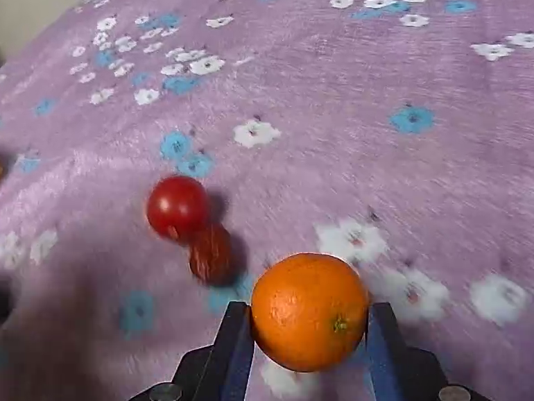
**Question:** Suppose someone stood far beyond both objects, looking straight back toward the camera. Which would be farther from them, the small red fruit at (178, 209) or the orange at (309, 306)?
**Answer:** the orange

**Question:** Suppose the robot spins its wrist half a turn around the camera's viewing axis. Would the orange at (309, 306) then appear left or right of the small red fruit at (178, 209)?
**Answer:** left

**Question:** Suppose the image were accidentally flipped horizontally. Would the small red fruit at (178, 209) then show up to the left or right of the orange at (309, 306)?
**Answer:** right

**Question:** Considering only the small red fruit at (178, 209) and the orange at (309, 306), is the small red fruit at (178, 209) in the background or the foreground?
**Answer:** the background

